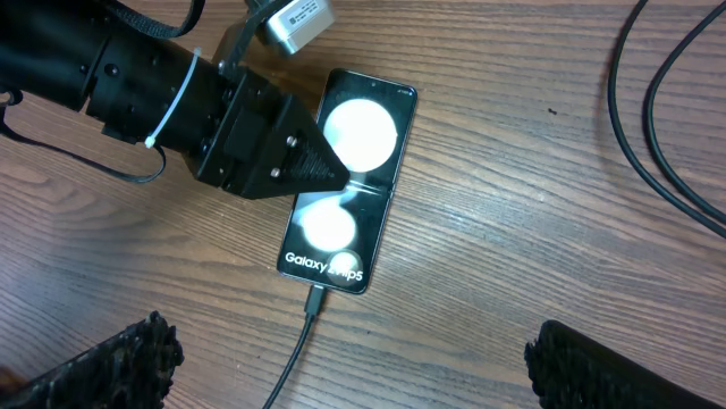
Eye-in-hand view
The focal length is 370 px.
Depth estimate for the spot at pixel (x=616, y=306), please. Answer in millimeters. ~239 mm
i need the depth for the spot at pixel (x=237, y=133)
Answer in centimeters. ~19.4 cm
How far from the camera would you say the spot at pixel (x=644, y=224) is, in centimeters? ~24.1 cm
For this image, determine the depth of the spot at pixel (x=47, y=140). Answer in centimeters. ~38.3 cm
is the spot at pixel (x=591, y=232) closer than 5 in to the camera nope
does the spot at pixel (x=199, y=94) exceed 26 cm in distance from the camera nope
